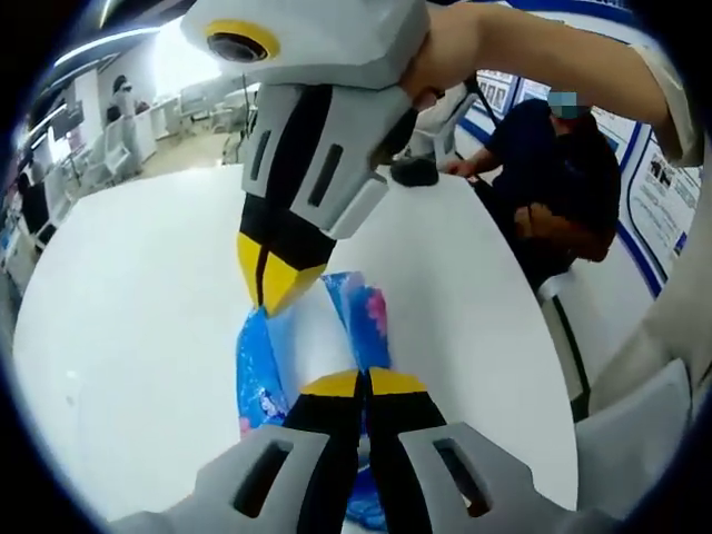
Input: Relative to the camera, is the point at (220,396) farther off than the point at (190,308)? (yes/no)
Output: no
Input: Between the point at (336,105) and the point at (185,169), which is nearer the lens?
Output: the point at (336,105)
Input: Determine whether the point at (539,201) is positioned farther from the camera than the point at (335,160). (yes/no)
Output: yes
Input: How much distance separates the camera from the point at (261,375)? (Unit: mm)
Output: 112 mm
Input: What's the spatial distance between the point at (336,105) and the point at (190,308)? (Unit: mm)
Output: 217 mm
